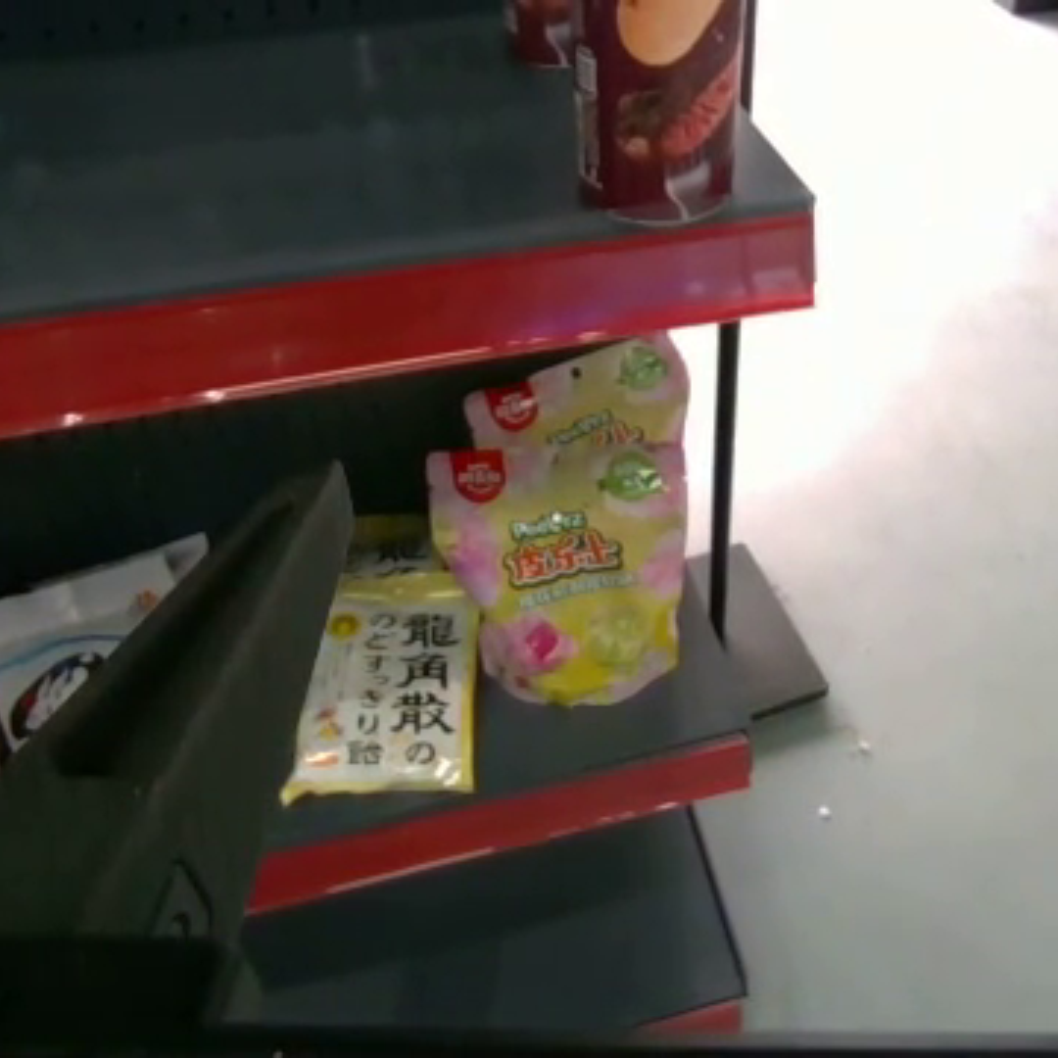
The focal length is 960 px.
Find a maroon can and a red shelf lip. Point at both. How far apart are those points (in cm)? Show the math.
Maroon can: pixel (665, 77), depth: about 34.9 cm
Red shelf lip: pixel (7, 380), depth: about 35.6 cm
Offset across the image: about 26.9 cm
Depth offset = 35.6 - 34.9 = 0.7 cm
Total distance = sqrt(offset across the image^2 + depth offset^2) = sqrt(26.9^2 + 0.7^2) = 26.9 cm
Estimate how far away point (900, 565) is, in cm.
159.3
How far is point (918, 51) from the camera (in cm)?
287.3
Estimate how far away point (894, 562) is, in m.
1.60
